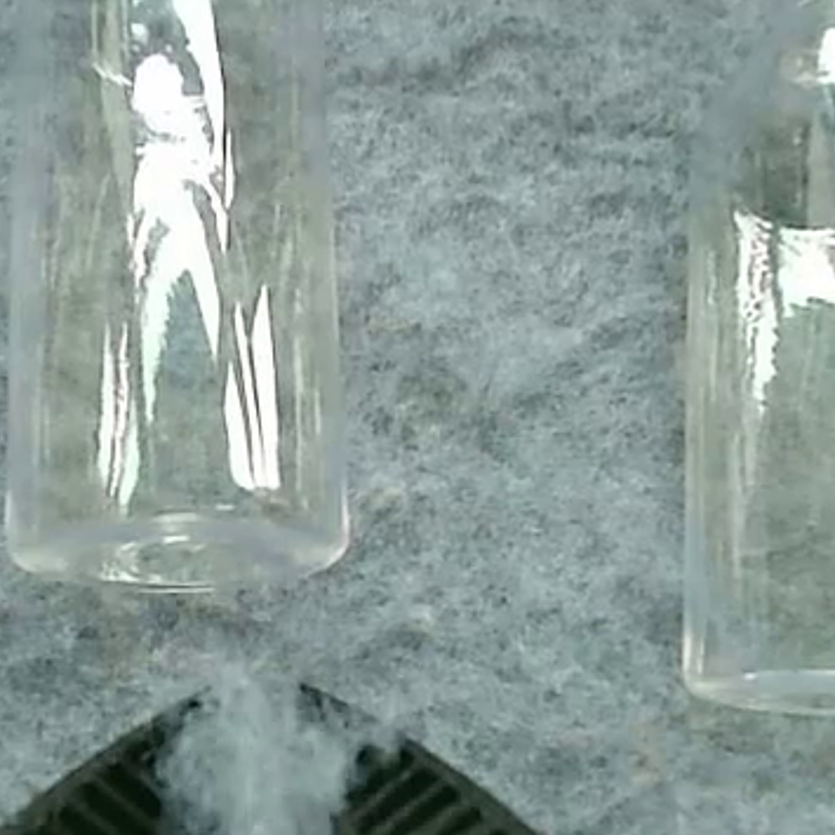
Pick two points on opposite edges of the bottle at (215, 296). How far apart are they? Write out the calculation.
Actual span ≈ 4.8 cm
Endpoints: (10, 296), (335, 296)
Apparent span = 335 - 10 = 325 px
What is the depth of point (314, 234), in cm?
16.2
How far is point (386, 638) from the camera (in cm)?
15.1
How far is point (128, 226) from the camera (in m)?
0.13
